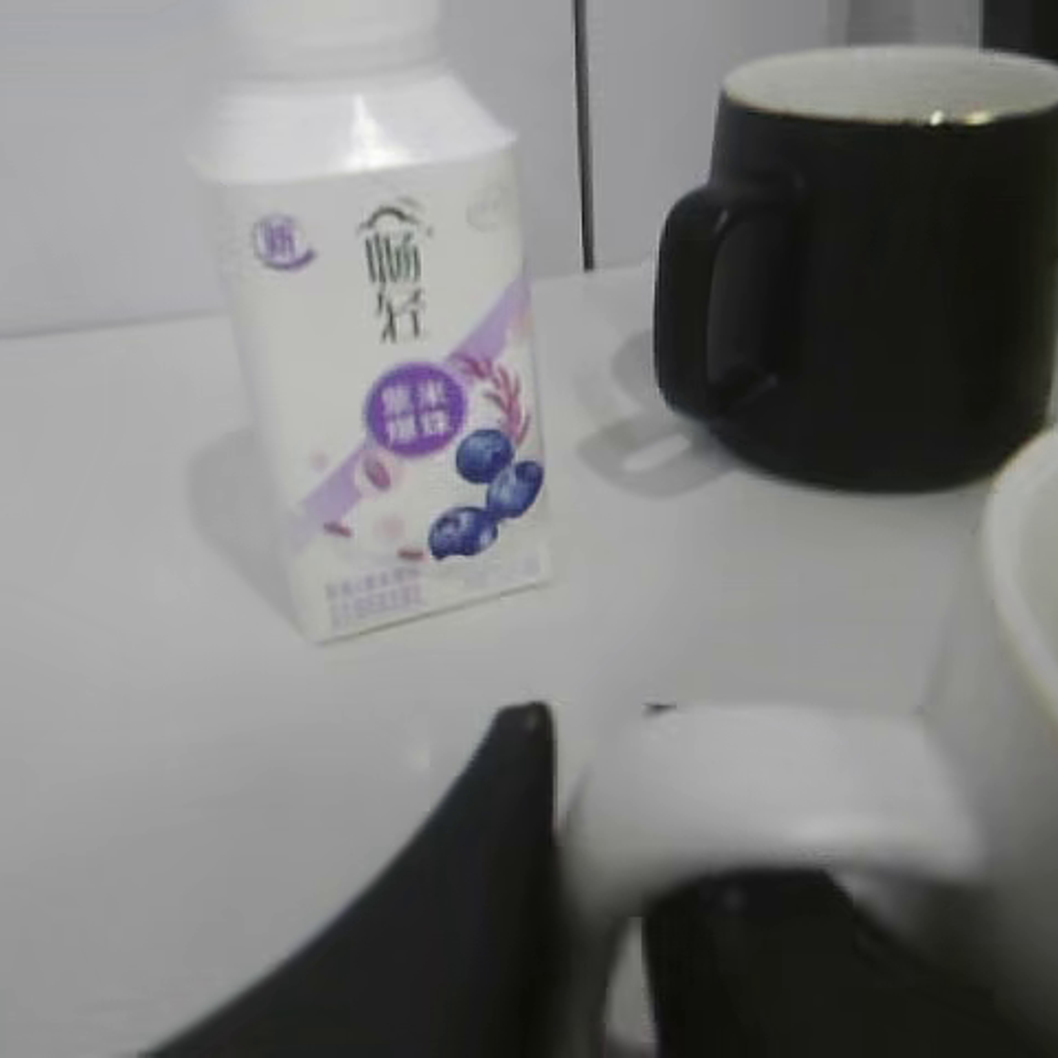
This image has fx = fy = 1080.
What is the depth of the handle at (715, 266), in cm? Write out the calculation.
Actual size ≈ 5.0 cm
Edges: (676, 407), (738, 184)
Size in pixels = √((738 - 676)² + (407 - 184)²) = 231 px
Depth = focal length × actual size / size in pixels = 1080 × 5.0 / 231 = 23.4 cm
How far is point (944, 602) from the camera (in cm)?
22.0
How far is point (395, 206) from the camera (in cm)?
18.1
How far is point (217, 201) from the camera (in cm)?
17.6
